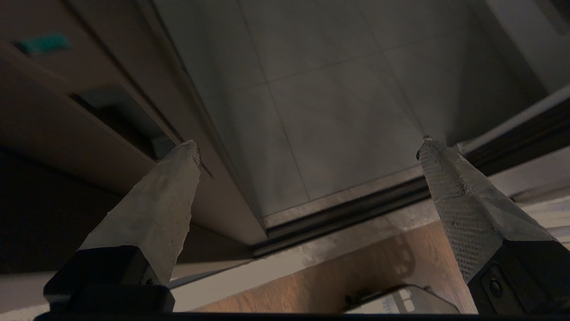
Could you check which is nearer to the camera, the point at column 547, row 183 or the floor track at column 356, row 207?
The point at column 547, row 183
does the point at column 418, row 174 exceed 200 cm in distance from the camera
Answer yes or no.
No
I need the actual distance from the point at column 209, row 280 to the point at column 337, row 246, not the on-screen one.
52.0 cm
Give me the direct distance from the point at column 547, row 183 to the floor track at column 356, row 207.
62.8 cm
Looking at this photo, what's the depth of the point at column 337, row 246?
117.3 cm
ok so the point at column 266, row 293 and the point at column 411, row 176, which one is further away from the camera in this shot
The point at column 411, row 176
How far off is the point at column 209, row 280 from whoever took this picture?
111.0 cm
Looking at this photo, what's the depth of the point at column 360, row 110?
130.9 cm
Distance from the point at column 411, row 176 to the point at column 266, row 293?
78.4 cm
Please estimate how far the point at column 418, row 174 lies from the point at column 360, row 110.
37.9 cm
